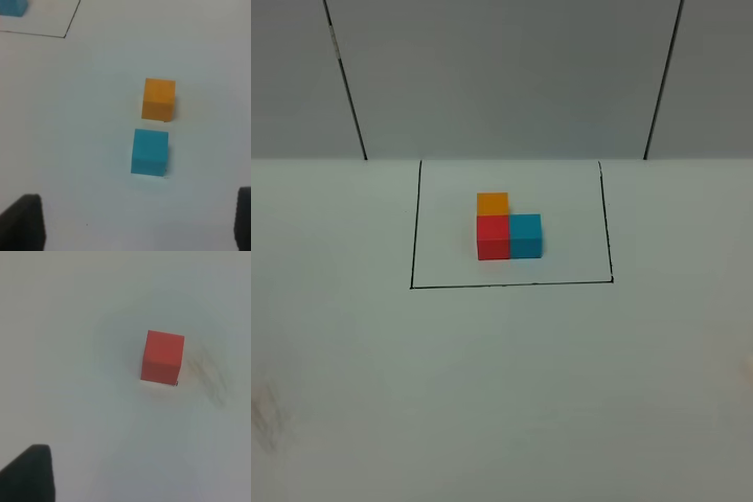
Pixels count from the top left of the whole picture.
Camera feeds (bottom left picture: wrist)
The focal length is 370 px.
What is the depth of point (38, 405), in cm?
37.8
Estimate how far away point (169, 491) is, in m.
0.338
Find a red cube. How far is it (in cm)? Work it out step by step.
Position in the image: (162, 357)
Edge pixels: (143, 354), (181, 361)
Apparent size = √((181 - 143)² + (361 - 354)²) = 39 px
True size ≈ 3.8 cm
Depth = focal length · true size / apparent size = 370 · 3.8 / 39 = 36.1 cm
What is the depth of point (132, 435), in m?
0.366
